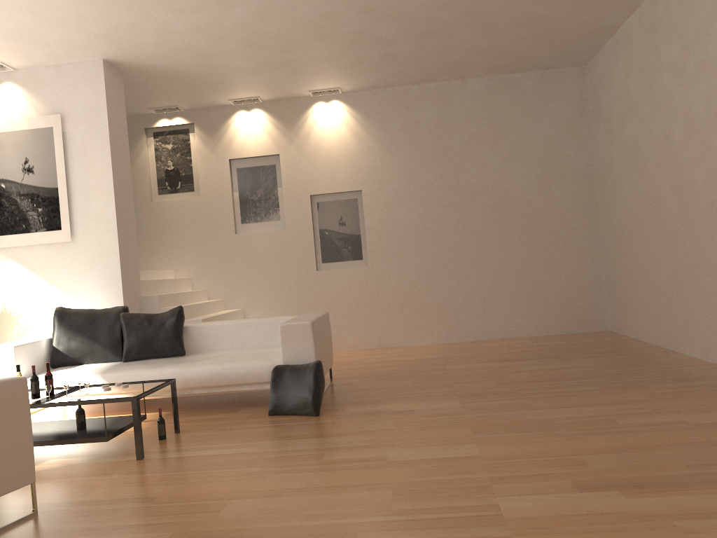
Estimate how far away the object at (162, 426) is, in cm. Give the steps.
Endpoints: (160, 408), (162, 440)
Actual span ≈ 24.6 cm
Apparent span = √((162 − 160)² + (440 − 408)²) = 32 px
Focal length ≈ 620 px
Distance = focal length × actual span ÷ apparent span = 620 × 24.6 ÷ 32 = 476.6 cm
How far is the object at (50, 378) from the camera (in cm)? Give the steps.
Endpoints: (48, 362), (50, 398)
Actual span ≈ 26.8 cm
Apparent span = √((50 − 48)² + (398 − 362)²) = 36 px
Distance = focal length × actual span ÷ apparent span = 620 × 26.8 ÷ 36 = 461.6 cm
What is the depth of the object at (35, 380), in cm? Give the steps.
Endpoints: (33, 365), (36, 399)
Actual span ≈ 24.7 cm
Apparent span = √((36 − 33)² + (399 − 365)²) = 34 px
Distance = focal length × actual span ÷ apparent span = 620 × 24.7 ÷ 34 = 450.4 cm
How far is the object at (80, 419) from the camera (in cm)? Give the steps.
Endpoints: (79, 404), (81, 430)
Actual span ≈ 19.6 cm
Apparent span = √((81 − 79)² + (430 − 404)²) = 26 px
Distance = focal length × actual span ÷ apparent span = 620 × 19.6 ÷ 26 = 467.4 cm
